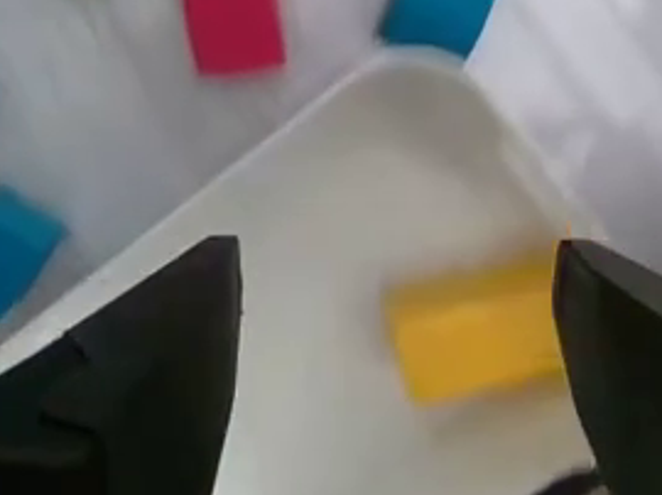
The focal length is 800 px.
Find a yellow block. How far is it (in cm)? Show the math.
Location: (476, 322)
Endpoints: (467, 272), (493, 394)
Apparent size = √((493 - 467)² + (394 - 272)²) = 125 px
Actual size ≈ 4.0 cm
Distance = focal length × actual size / apparent size = 800 × 4.0 / 125 = 25.6 cm
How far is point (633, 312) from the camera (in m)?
0.088
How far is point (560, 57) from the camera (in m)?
0.278
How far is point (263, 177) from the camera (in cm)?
27.9
